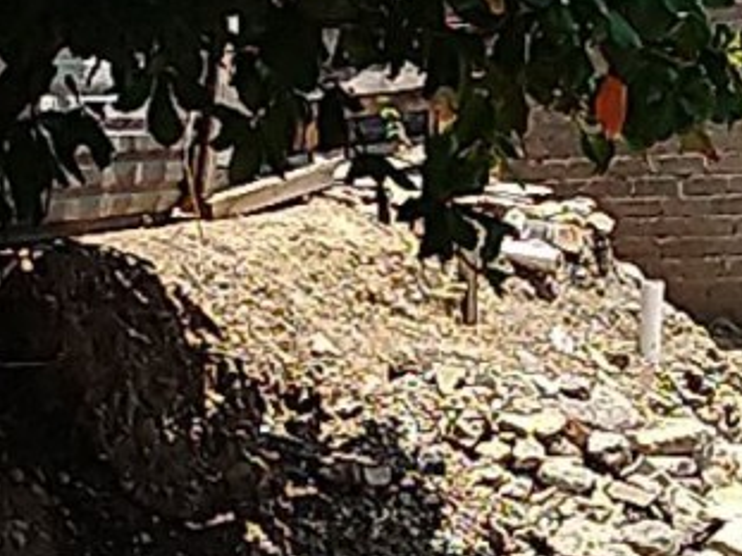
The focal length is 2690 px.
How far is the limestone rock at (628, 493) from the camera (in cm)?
1345.7
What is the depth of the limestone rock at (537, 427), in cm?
1368.8
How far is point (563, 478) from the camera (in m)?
13.398
